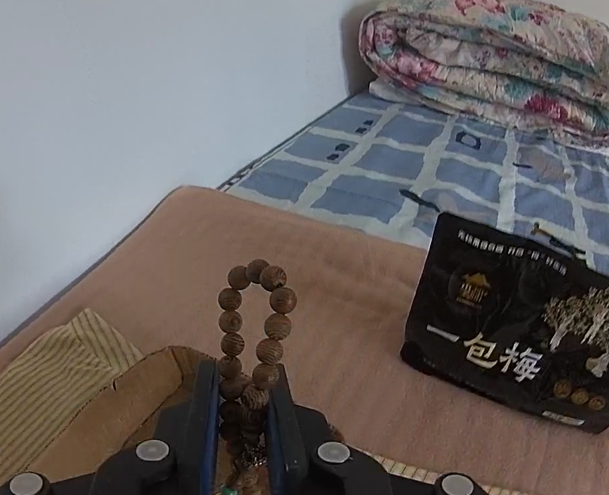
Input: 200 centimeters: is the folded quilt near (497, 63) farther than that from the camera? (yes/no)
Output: no
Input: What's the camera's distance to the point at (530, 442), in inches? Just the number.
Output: 11.7
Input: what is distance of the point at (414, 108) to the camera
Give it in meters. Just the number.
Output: 0.975
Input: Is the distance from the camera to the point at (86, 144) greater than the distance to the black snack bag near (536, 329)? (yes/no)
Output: yes
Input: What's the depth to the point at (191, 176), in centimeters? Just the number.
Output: 62.5
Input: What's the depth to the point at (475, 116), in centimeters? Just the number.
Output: 93.2
